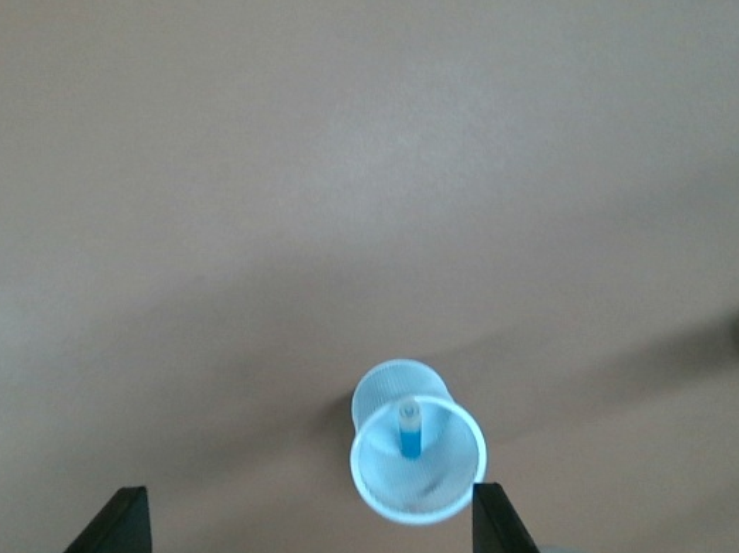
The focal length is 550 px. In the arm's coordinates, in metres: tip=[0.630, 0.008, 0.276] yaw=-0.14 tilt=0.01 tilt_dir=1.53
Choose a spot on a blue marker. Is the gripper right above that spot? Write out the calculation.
Blue marker: at (411, 440)
Going straight down, the gripper lands at: (330, 329)
Offset right in the image ≈ 0.063 m
Offset up in the image ≈ -0.090 m
Image right, in the arm's axes = (cos(yaw), sin(yaw)) = (cos(-0.14), sin(-0.14)) = (0.990, -0.140)
Image up, in the arm's axes = (-sin(yaw), cos(yaw)) = (0.140, 0.990)
Move = offset right * image right + offset up * image up = 0.063 * (0.990, -0.140) + (-0.090) * (0.140, 0.990) = (0.050, -0.098) m
Target = tip + move = (0.630, 0.008) + (0.050, -0.098) = (0.680, -0.090) m
Distance to move = sqrt(0.050^2 + (-0.098)^2) = 0.110 m
Lined up (within 0.02 m)? 0.110 >= 0.02, so no
